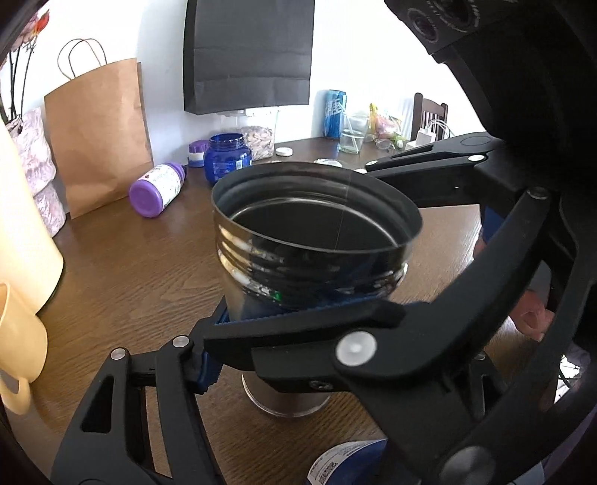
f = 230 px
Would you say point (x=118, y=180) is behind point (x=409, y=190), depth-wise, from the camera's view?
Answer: yes
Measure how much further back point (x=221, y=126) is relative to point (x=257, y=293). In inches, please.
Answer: Along the viewing axis, point (x=221, y=126) lies beyond point (x=257, y=293) by 15.6in.
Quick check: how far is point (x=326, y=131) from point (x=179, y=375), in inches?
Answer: The 3D distance between point (x=326, y=131) and point (x=179, y=375) comes to 29.3in.
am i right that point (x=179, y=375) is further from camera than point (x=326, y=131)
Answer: no
